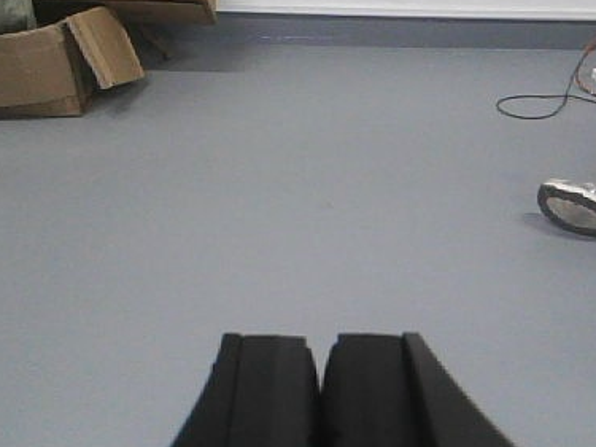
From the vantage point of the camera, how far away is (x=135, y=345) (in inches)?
55.78

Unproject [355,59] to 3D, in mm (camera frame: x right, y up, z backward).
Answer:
(183, 527, -2499)

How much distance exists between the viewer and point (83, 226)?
1.721 meters

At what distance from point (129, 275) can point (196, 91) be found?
0.865 m

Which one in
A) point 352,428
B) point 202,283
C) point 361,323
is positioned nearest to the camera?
point 352,428

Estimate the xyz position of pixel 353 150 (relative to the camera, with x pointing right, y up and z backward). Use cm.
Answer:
(14.2, 18.7, -200.1)

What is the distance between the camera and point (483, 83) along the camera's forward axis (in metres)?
2.344

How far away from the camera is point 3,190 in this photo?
1.842 m

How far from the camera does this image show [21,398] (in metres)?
1.316

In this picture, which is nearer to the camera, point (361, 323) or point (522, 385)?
point (522, 385)

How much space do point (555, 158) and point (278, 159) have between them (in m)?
0.700

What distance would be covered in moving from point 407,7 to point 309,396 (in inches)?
99.17

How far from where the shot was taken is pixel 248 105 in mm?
2214

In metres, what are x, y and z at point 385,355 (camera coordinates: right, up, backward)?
(0.014, -0.021, -0.125)

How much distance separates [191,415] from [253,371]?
0.035 ft

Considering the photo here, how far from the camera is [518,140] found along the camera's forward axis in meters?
2.055

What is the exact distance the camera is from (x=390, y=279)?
1.573m

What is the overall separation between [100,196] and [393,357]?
176.3 centimetres

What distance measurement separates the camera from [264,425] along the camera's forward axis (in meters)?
0.106

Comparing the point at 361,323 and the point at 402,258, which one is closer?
the point at 361,323

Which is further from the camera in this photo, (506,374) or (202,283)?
(202,283)

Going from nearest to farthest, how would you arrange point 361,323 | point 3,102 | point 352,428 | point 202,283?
point 352,428 → point 361,323 → point 202,283 → point 3,102

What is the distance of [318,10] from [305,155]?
2.436 feet
